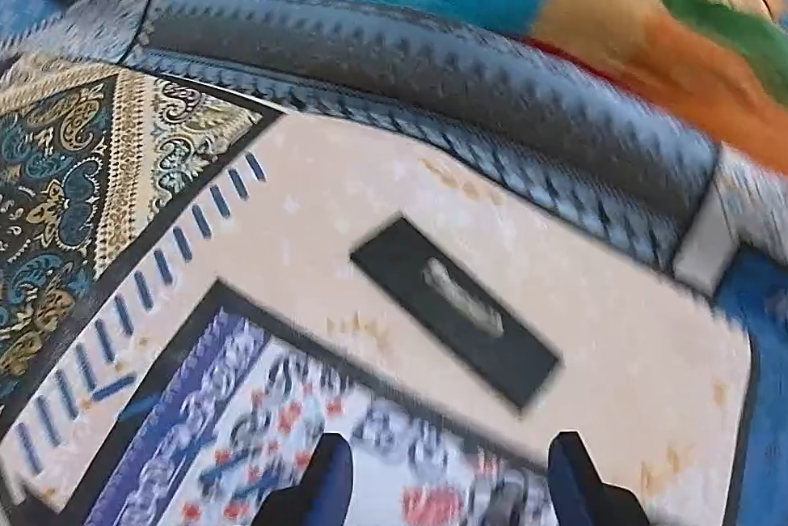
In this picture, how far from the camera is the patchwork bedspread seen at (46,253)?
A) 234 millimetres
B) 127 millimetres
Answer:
B)
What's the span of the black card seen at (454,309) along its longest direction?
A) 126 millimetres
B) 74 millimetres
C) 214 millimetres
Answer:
B)
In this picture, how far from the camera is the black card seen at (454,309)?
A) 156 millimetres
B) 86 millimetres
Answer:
A)
